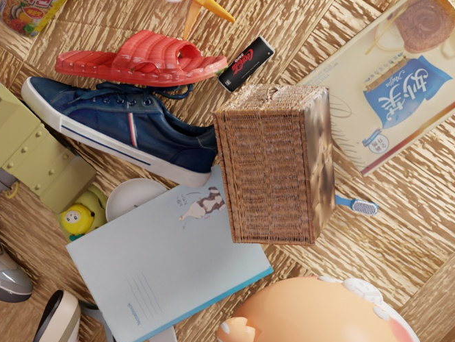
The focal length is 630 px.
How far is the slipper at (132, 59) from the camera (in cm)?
86.4
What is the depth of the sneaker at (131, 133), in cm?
87.3
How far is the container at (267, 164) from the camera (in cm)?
80.6
